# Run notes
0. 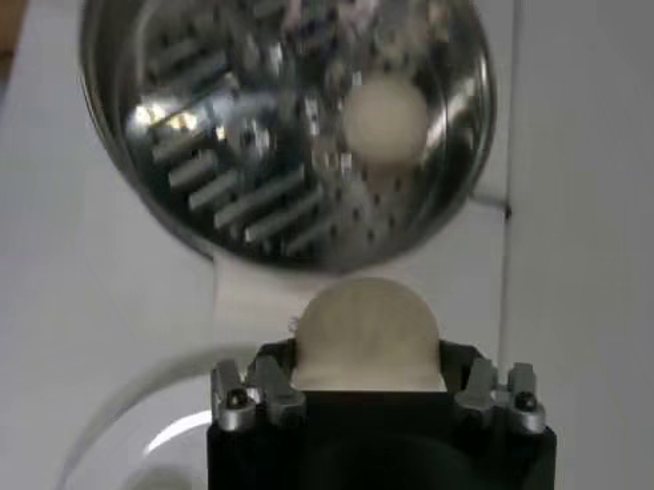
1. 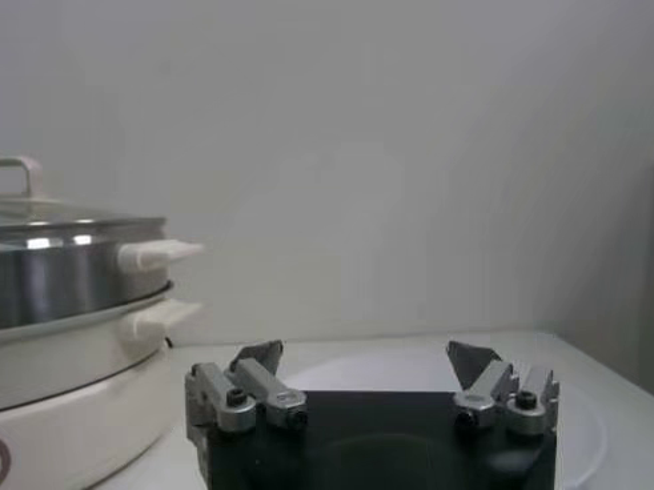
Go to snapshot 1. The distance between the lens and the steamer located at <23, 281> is 32 cm.
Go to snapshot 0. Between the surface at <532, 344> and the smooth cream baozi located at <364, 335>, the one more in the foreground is the smooth cream baozi located at <364, 335>.
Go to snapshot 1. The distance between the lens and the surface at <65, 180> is 74 cm.
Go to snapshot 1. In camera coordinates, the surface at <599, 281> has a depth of 73 cm.
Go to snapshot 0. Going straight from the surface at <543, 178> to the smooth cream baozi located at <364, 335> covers 53 cm.
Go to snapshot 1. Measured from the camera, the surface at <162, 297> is 43 cm away.
